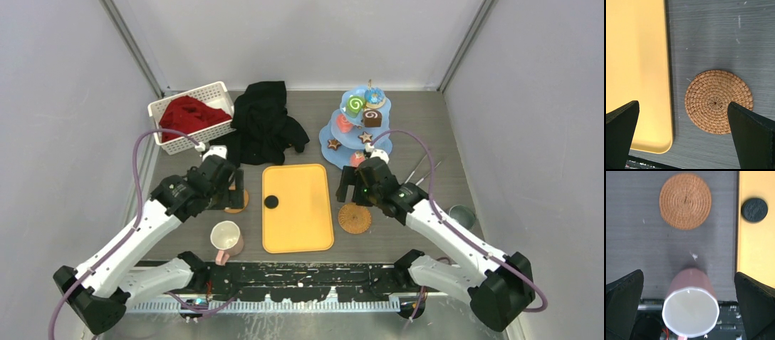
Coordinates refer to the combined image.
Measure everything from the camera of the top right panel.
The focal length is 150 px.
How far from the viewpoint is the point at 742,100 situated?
231 millimetres

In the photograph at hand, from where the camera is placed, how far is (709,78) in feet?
0.78

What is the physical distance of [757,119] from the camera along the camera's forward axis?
9.7 centimetres

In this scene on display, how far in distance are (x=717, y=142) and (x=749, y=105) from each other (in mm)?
85

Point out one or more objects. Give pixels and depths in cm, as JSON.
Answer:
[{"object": "woven coaster", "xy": [718, 101], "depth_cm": 24.2}]

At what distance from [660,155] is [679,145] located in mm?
52

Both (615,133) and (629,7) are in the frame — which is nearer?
(615,133)

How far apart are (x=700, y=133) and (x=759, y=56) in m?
0.16

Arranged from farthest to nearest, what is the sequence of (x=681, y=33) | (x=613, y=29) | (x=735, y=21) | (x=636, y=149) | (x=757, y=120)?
(x=636, y=149)
(x=613, y=29)
(x=681, y=33)
(x=735, y=21)
(x=757, y=120)

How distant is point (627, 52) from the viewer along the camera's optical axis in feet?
0.89

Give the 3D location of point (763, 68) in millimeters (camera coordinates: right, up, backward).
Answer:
(104, 23, -221)

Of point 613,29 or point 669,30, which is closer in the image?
point 669,30

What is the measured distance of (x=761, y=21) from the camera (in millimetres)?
210

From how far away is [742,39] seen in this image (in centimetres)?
22.0

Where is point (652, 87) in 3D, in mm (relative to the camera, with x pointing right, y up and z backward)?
(-68, -5, -272)

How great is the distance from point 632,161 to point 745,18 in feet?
1.14

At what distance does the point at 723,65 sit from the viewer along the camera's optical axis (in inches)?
9.22

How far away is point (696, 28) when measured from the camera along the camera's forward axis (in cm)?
23.4
